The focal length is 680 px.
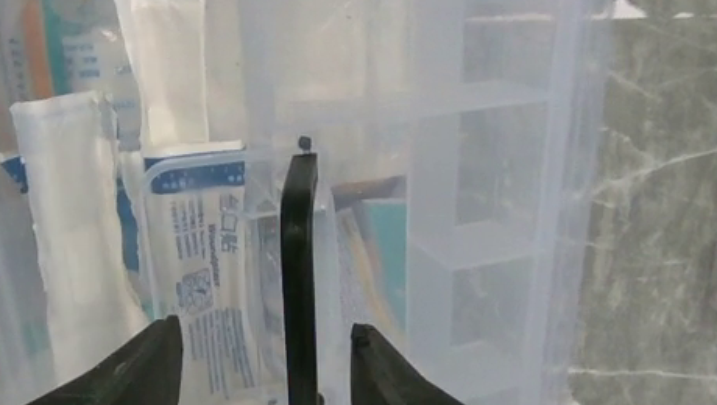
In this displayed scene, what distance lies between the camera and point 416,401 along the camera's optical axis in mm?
98

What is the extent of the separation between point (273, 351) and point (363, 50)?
0.282 ft

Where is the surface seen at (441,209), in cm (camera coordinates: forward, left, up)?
(18.9, -2.2, -0.2)

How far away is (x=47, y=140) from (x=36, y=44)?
0.070 ft

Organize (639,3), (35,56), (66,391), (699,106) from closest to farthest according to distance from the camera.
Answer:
(66,391) < (35,56) < (639,3) < (699,106)

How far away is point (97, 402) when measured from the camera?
0.299ft

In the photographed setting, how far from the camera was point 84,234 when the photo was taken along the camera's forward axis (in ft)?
0.518

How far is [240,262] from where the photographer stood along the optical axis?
177mm

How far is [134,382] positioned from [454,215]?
11.1cm

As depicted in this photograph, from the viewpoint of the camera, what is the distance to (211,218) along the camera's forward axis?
17.2 centimetres

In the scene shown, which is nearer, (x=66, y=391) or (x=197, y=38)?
(x=66, y=391)

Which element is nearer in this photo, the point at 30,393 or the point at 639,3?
the point at 30,393

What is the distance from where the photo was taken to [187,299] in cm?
17.4

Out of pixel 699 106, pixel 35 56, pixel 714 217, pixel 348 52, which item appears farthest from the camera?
pixel 714 217

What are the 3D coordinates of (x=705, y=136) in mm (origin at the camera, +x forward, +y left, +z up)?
(396, -189, 35)

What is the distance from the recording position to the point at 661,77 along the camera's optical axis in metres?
0.371

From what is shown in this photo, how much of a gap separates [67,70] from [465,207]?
10.9cm

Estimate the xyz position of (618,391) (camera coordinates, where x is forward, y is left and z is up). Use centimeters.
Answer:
(43.7, -16.3, -12.0)

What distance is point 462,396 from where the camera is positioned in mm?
214

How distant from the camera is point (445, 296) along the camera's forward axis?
199mm

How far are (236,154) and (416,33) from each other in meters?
0.054

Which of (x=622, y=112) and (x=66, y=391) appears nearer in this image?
(x=66, y=391)

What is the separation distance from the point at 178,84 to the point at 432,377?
4.51 inches
